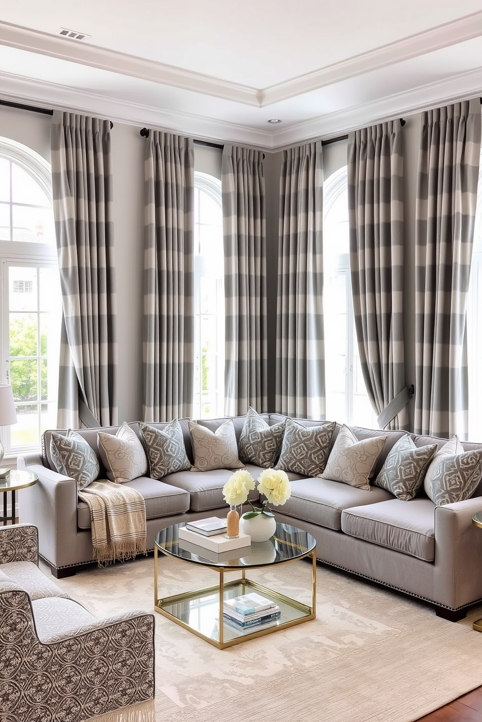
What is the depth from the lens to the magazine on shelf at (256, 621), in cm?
337.9
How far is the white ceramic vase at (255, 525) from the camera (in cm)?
357.6
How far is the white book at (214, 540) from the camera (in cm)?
343.4
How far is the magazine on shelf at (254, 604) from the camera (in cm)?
345.3
